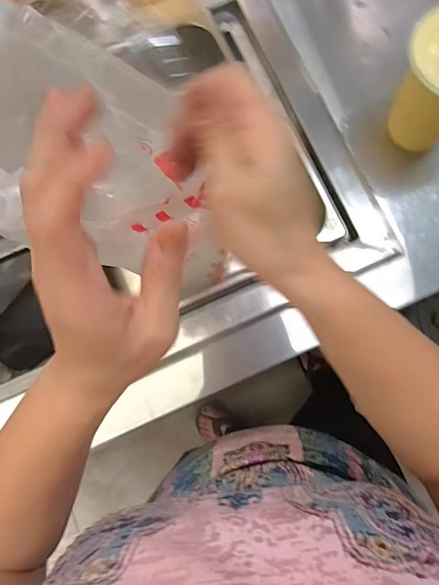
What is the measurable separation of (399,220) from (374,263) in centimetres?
6.4

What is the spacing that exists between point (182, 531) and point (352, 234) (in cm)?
38.4

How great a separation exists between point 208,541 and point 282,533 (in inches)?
1.54

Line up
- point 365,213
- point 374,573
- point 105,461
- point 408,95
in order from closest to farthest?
1. point 374,573
2. point 408,95
3. point 365,213
4. point 105,461

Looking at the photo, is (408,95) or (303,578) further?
(408,95)

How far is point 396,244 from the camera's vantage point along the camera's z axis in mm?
489

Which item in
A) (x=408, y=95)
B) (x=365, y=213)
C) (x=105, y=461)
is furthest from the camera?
(x=105, y=461)

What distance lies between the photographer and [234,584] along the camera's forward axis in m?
0.20

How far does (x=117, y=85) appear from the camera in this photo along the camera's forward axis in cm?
26.0

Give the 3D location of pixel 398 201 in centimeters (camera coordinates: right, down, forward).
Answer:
(22.4, -11.4, 50.3)

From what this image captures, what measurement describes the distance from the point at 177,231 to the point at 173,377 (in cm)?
115.2

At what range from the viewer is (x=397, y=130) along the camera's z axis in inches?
19.07

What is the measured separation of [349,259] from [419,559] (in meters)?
0.35

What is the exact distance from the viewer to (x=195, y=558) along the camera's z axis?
0.697ft

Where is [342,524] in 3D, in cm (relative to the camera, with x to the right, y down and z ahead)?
(6.3, 11.8, 20.8)

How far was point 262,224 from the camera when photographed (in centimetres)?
19.4

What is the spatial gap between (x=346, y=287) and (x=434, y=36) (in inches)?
12.77

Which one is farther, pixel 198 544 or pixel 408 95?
pixel 408 95

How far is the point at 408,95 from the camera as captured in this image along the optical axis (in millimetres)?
447

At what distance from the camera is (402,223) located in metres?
0.50

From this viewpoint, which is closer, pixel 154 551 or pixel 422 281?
pixel 154 551

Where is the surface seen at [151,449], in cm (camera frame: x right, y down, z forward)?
(-21.2, 49.8, 135.2)

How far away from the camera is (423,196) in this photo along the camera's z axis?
1.644 feet
